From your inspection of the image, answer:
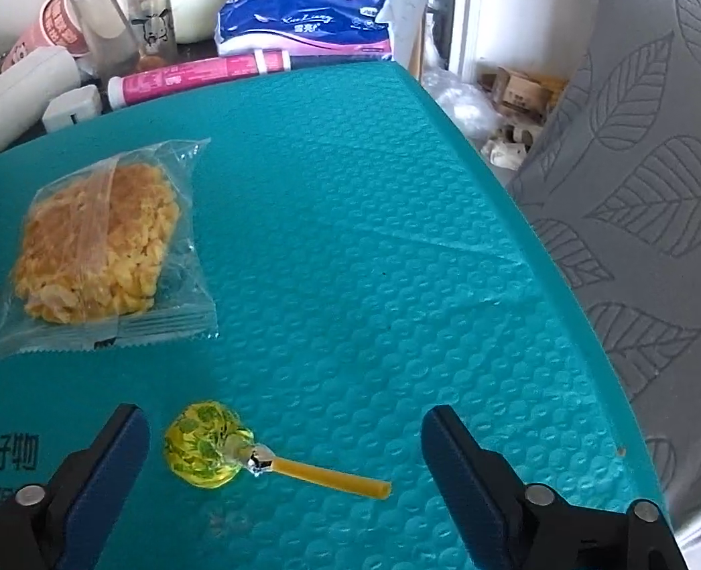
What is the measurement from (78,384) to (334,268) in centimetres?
11.4

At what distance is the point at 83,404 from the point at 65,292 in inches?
1.80

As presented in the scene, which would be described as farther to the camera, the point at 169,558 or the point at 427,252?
the point at 427,252

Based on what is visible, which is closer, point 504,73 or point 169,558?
point 169,558

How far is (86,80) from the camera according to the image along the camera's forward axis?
0.326 meters

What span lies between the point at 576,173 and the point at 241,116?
298 millimetres

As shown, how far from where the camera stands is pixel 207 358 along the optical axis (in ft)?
0.465

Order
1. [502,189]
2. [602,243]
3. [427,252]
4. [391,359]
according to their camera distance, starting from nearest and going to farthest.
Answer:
1. [391,359]
2. [427,252]
3. [502,189]
4. [602,243]

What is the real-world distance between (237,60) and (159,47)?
0.075 metres

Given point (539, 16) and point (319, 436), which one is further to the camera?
point (539, 16)

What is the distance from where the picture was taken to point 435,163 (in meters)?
0.211

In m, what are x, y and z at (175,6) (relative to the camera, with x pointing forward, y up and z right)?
(0.325, 0.291, -0.166)

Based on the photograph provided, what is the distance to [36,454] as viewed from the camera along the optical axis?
0.111m

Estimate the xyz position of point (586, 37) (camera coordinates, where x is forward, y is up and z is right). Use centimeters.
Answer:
(151.5, 119.6, 121.5)

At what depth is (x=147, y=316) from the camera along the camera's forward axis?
0.460ft

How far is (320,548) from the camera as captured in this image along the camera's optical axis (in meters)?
0.105

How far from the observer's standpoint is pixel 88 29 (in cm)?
24.0

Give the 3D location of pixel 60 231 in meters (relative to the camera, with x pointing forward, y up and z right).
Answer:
(0.147, 0.025, -0.125)

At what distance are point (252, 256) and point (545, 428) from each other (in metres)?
0.135

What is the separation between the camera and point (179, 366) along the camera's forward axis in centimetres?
13.9

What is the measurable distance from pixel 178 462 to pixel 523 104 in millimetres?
1812

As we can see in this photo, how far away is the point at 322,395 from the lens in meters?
0.136

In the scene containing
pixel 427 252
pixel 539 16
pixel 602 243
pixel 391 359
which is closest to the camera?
pixel 391 359
